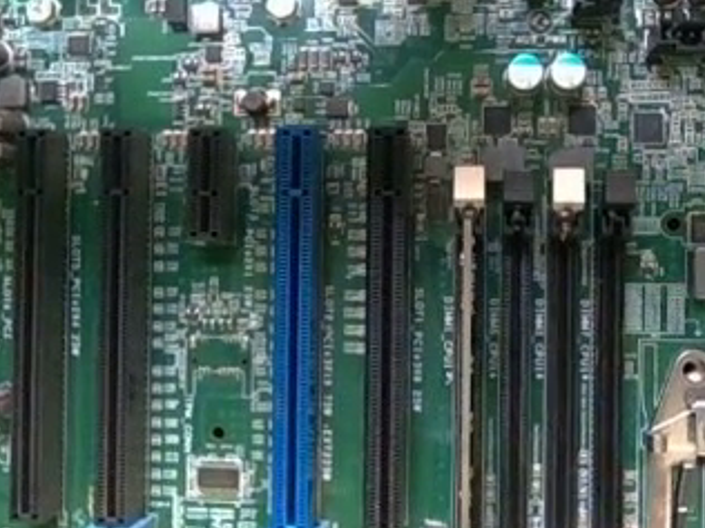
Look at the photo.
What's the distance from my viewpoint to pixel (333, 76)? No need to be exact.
approximately 203 mm

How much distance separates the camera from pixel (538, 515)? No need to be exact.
approximately 194 mm

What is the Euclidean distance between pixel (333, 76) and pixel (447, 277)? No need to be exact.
approximately 53 mm

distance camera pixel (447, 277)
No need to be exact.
approximately 198 mm

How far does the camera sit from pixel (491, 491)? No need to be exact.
approximately 195 mm

